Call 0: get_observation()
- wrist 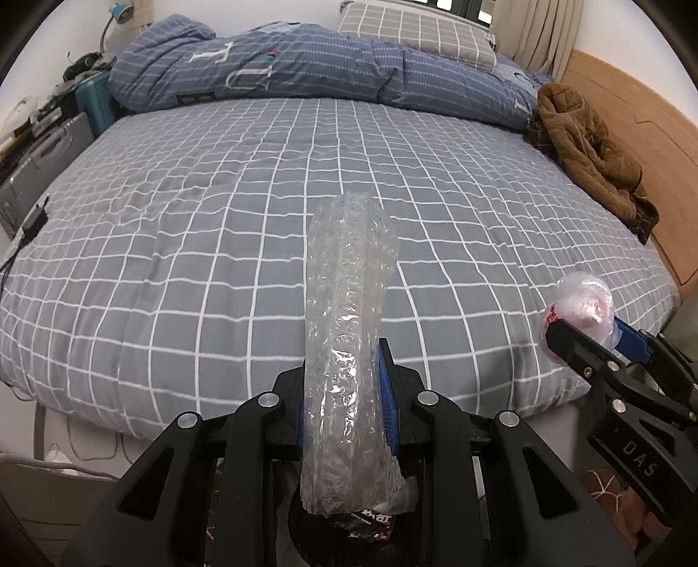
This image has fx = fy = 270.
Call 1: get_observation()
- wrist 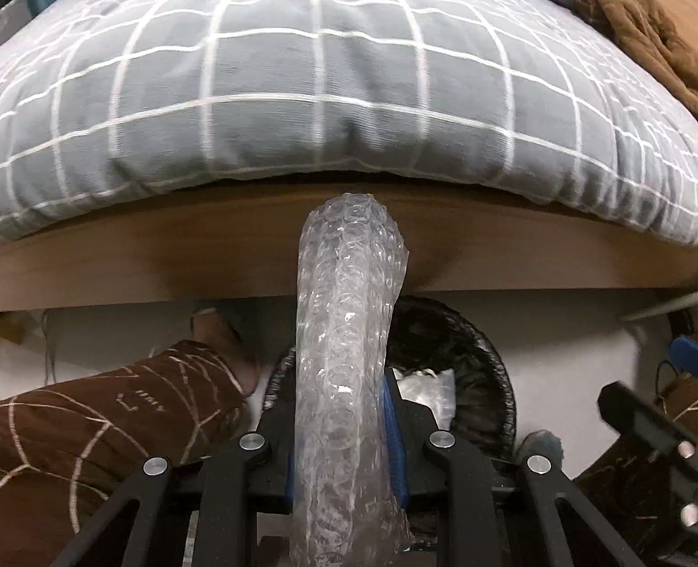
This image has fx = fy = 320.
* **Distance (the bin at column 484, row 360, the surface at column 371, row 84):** 31.6 cm.
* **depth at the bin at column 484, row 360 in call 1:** 34.0 cm.
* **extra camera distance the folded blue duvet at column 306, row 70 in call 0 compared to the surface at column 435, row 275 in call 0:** 31.1 cm.
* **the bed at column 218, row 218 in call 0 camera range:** 28.8 cm.
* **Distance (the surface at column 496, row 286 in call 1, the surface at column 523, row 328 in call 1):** 32.2 cm.
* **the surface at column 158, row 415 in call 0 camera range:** 17.5 cm.
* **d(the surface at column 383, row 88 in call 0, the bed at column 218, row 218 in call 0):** 68.2 cm.
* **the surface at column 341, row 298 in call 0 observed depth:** 9.7 cm.
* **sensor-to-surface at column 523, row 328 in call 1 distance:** 61.1 cm.
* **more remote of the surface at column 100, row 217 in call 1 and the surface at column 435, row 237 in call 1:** The surface at column 435, row 237 in call 1.
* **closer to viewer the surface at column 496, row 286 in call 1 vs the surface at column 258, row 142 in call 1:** The surface at column 258, row 142 in call 1.
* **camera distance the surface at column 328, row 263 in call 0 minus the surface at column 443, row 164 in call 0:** -34.7 cm.
